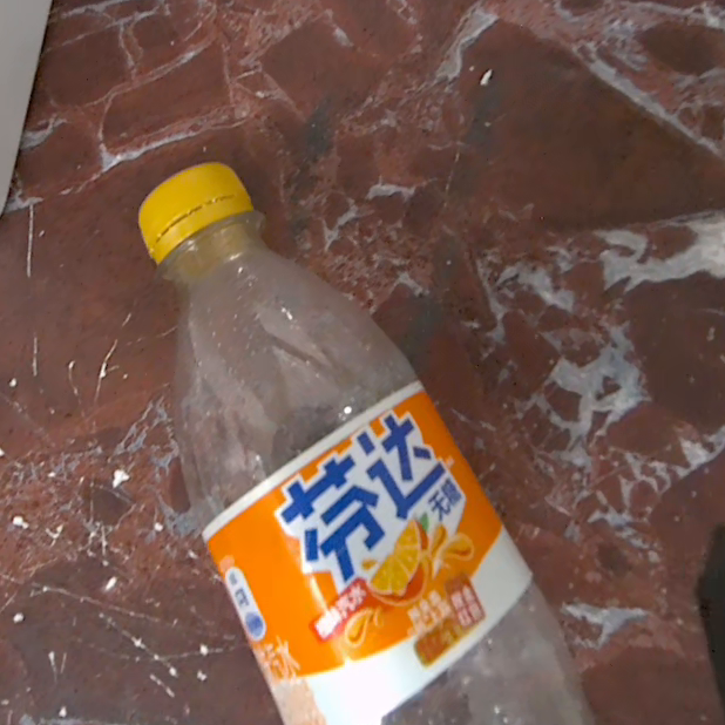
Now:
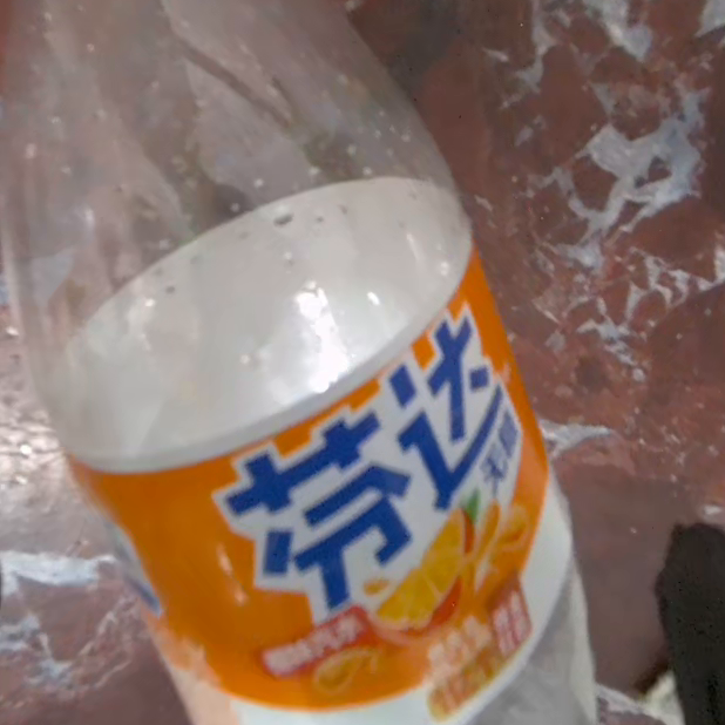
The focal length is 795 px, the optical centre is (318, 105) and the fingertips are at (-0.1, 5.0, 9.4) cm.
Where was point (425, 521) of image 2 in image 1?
[392, 524]
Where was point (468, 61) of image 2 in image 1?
[452, 331]
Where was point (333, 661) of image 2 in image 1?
[353, 620]
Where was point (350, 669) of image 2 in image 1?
[363, 625]
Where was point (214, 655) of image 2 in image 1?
[291, 643]
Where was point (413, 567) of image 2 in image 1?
[388, 553]
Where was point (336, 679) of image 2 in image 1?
[357, 635]
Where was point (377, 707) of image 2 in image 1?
[384, 654]
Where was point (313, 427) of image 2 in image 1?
[318, 464]
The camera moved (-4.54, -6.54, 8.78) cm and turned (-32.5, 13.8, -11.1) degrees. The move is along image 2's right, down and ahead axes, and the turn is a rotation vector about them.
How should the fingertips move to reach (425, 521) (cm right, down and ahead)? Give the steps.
In image 1: (392, 524)
Lens distortion: small
With the camera's turn undone = (392, 524) rotated by (32.5, -13.8, 11.1) degrees = (166, 30)
Disparity in y = 30 - 521 = -491 px
Pixels from centre = 30 - 105 = -75 px
Depth = (focal length · move down - pixels from centre · move ahead) / disparity = (795 · (-6.54) - (-75) · 8.78) / (-491) = (-5199.3 - (-658.5)) / (-491) = -4540.8 / (-491) = 9.2 cm
Right of the camera ≈ 1.2 cm
Down from the camera ≈ 4.5 cm
Offset = (right, down, depth) - fingertips = (1.2, 4.5, 9.2) - (-0.1, 5.0, 9.4) = (1.3, -0.5, -0.2) cm
Would the fingertips close on that exact spot? yes
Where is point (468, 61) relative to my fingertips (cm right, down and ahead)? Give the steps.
In image 1: (452, 331)
Lens distortion: small
With the camera's turn undone = (452, 331) rotated by (32.5, -13.8, 11.1) degrees = (254, -129)
Disparity in x = 254 - 468 = -214 px
Pixels from centre = 254 - 318 = -64 px
Depth = (focal length · move right - pixels from centre · move ahead) / disparity = (795 · (-4.54) - (-64) · 8.78) / (-214) = (-3609.3 - (-561.92)) / (-214) = -3047.38 / (-214) = 14.2 cm
Right of the camera = (x - centre x) · depth / focal length = (468 - 318) · 14.2 / 795 = 2.7 cm
Down from the camera = (y - centre y) · depth / focal length = (61 - 105) · 14.2 / 795 = -0.8 cm
Offset = (right, down, depth) - fingertips = (2.7, -0.8, 14.2) - (-0.1, 5.0, 9.4) = (2.8, -5.8, 4.8) cm
Would the fingertips close on that exact spot? no
